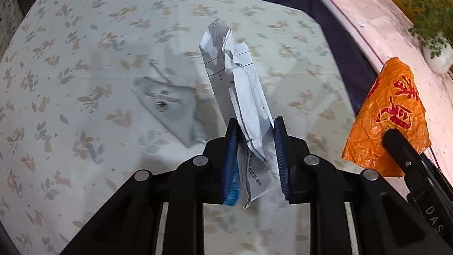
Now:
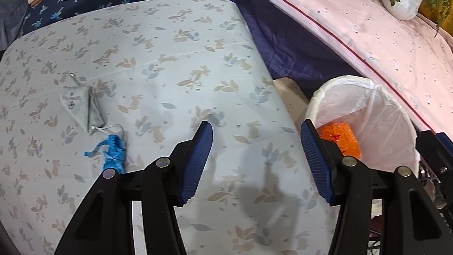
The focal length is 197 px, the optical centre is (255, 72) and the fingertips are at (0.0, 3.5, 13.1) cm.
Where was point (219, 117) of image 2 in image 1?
[322, 142]
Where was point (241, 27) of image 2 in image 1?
[331, 55]
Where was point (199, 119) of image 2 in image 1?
[308, 142]
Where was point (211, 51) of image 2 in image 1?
[312, 75]
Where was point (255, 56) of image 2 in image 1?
[344, 88]
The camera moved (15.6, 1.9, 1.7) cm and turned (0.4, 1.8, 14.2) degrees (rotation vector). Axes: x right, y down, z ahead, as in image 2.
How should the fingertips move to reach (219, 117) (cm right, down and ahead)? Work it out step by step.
In image 1: (322, 142)
Lens distortion: too large to triangulate
Depth ≈ 24.2 cm
Right of the camera ≈ -4.6 cm
Down from the camera ≈ 5.7 cm
Offset = (right, down, depth) − fingertips = (-4.6, 5.7, 24.2) − (0.0, 3.5, 13.1) = (-4.6, 2.2, 11.1) cm
Would closing now pinch that exact spot? no
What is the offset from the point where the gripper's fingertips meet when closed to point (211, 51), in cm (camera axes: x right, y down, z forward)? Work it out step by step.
In image 1: (312, 75)
Lens distortion: small
Corrected for the turn = (312, 75) rotated by (-0.4, -1.8, -14.2) degrees = (305, 63)
Parallax in x = 305 − 211 = 94 px
Pixels from centre = 305 − 255 = 50 px
Depth = (focal length × move right − pixels from centre × move ahead) / parallax = (197 × 15.6 − 50 × 1.7) / 94 = (3073.2 − 85) / 94 = 2988.2 / 94 = 31.8 cm
Right of the camera = (x − centre x) × depth / focal length = (211 − 255) × 31.8 / 197 = -7.1 cm
Down from the camera = (y − centre y) × depth / focal length = (51 − 72) × 31.8 / 197 = -3.4 cm
Offset = (right, down, depth) − fingertips = (-7.1, -3.4, 31.8) − (0.0, 3.5, 13.1) = (-7.1, -6.9, 18.7) cm
Would closing now pinch that exact spot? no
